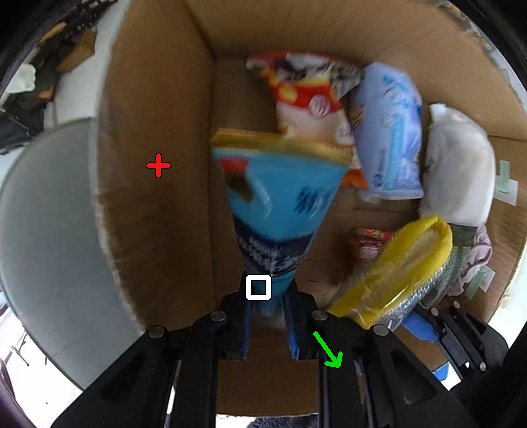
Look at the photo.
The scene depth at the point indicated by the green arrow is 4.6cm.
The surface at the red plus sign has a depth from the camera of 7.4cm.
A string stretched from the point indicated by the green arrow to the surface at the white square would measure 5.1cm.
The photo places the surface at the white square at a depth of 8.9cm.
